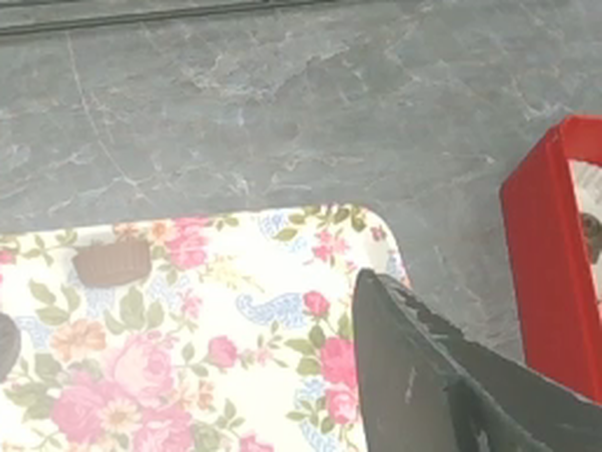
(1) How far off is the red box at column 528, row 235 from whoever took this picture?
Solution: 47.7 cm
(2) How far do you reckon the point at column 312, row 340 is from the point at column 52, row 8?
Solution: 23.4 cm
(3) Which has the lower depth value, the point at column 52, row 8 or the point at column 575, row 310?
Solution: The point at column 575, row 310
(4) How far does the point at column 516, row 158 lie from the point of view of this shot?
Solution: 52.8 cm
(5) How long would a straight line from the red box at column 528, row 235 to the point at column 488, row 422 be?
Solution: 39.7 cm
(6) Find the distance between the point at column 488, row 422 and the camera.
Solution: 9.2 cm
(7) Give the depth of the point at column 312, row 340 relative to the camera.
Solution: 44.1 cm
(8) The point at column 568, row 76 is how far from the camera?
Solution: 56.7 cm
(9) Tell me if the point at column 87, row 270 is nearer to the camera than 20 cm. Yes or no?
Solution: No
